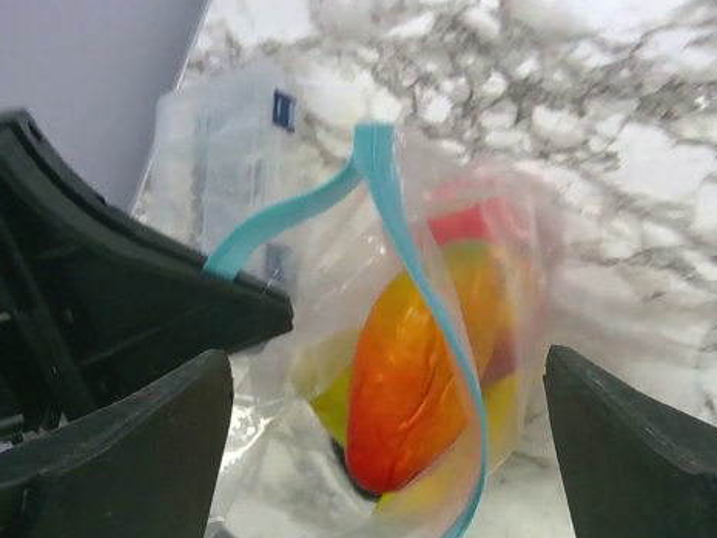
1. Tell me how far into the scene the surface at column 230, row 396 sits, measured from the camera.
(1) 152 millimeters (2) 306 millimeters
1
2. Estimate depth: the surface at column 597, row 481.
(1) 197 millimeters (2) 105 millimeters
2
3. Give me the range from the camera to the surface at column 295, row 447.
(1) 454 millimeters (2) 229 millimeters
1
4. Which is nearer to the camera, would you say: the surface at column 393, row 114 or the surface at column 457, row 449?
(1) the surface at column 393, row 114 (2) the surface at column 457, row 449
2
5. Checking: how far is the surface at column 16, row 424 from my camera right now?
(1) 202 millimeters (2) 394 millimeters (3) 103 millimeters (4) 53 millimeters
1
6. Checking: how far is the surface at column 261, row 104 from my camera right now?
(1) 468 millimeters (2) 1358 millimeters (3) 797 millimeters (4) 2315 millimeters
1
